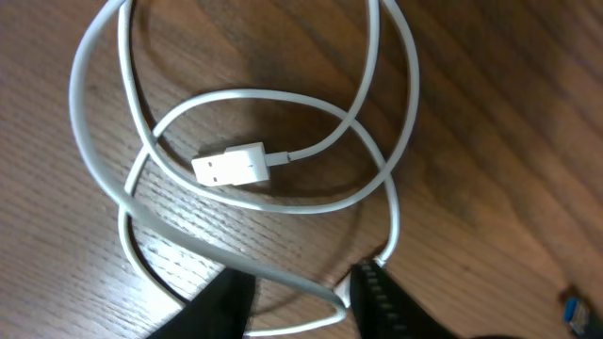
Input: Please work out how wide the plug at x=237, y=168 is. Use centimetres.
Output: I'd put it at 1.3 centimetres.
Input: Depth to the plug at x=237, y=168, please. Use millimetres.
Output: Roughly 112 millimetres from the viewpoint.
